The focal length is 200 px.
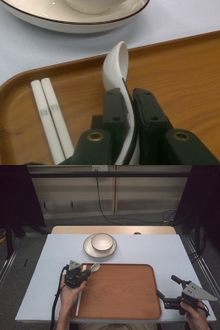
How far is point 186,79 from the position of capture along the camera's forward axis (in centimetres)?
19.6

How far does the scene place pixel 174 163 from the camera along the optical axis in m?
0.062

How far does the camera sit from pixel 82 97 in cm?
16.1

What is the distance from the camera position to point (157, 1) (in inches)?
11.49

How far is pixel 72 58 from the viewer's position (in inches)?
7.62

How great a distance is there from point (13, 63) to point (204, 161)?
16.9cm

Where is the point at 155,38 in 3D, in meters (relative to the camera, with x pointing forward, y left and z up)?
(0.236, -0.053, 0.051)

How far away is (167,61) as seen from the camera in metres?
0.207

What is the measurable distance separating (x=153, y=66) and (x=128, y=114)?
11.8 centimetres

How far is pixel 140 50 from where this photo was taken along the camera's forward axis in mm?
198

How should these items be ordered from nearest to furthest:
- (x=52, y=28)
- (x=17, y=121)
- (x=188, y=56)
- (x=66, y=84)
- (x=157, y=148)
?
(x=157, y=148) < (x=17, y=121) < (x=66, y=84) < (x=52, y=28) < (x=188, y=56)

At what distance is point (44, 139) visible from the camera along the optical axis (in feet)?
0.440

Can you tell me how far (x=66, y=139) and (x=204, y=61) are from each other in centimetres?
16.9

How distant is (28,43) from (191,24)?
20.6 centimetres

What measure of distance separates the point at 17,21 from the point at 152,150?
19.9 centimetres

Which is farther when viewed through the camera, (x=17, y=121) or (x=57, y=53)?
(x=57, y=53)

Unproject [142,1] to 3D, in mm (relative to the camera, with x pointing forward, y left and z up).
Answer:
(226, -36, 90)

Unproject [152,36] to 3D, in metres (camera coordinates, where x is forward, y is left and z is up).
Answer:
(0.239, -0.050, 0.054)

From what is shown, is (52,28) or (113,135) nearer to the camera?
(113,135)

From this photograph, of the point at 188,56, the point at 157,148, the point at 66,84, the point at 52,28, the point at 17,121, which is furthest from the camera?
the point at 188,56

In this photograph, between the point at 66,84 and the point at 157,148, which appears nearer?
the point at 157,148

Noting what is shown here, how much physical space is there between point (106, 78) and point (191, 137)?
7.6 centimetres

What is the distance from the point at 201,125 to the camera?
16.5 cm
